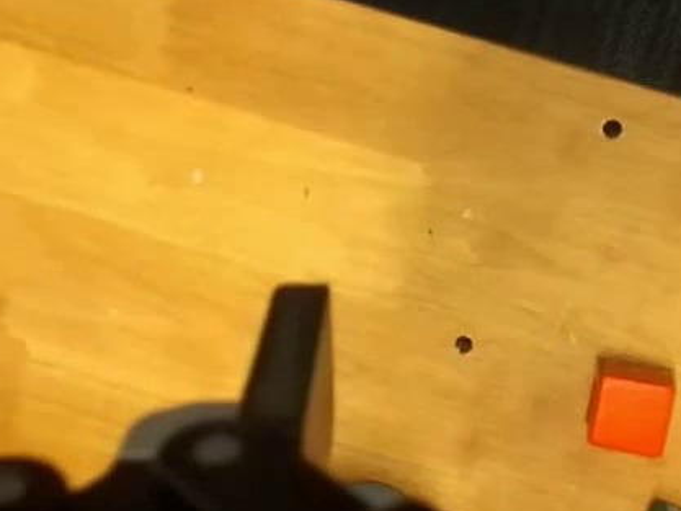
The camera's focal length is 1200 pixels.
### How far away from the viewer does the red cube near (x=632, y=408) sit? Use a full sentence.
Measured from the camera, the red cube near (x=632, y=408) is 0.570 m away.

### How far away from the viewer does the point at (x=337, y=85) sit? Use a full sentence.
Measured from the camera, the point at (x=337, y=85) is 0.599 m away.

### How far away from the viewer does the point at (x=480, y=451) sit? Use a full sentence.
Measured from the camera, the point at (x=480, y=451) is 0.622 m away.

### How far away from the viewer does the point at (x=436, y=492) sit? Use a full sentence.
Measured from the camera, the point at (x=436, y=492) is 0.632 m away.

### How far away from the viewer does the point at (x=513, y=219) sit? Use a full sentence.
Measured from the camera, the point at (x=513, y=219) is 0.592 m away.

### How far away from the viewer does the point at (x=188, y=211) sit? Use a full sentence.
Measured from the camera, the point at (x=188, y=211) is 0.632 m away.

